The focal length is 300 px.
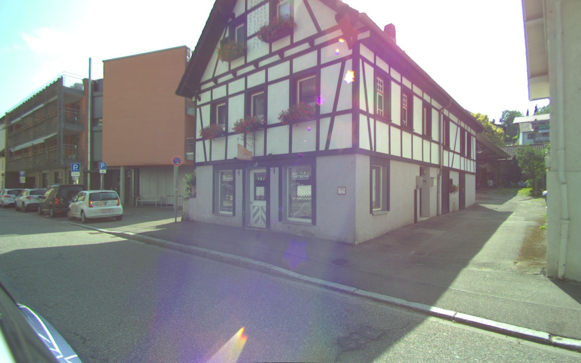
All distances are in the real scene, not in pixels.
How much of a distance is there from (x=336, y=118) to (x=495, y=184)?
131 feet

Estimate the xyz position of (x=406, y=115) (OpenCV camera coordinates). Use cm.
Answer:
(425, -223, 1066)

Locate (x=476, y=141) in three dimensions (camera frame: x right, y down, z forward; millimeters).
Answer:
(12350, -2460, 19621)

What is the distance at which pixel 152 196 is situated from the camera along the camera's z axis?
2371cm

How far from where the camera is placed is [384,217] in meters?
8.92

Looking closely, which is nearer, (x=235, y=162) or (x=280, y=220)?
(x=280, y=220)

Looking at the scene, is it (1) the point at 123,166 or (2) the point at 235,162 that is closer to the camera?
(2) the point at 235,162

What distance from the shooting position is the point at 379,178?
937 cm

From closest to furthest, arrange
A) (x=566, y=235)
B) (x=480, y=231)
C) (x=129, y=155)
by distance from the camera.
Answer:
1. (x=566, y=235)
2. (x=480, y=231)
3. (x=129, y=155)

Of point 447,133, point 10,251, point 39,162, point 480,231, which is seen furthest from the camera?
point 39,162

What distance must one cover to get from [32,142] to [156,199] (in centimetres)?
1768

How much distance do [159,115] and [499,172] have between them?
1718 inches

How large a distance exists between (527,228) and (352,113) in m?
7.06

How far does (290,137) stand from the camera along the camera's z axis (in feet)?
29.6

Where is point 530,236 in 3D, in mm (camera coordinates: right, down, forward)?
(6784, 1500, 8389)

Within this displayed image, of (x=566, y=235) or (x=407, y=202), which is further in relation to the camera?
(x=407, y=202)

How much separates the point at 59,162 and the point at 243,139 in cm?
2223

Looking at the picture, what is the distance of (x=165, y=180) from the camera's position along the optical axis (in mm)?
23328

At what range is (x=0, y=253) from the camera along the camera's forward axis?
6.97 m

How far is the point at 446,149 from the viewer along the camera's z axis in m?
14.0

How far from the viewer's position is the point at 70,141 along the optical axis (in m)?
28.0

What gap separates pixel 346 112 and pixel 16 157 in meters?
47.1

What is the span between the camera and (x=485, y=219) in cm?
1216
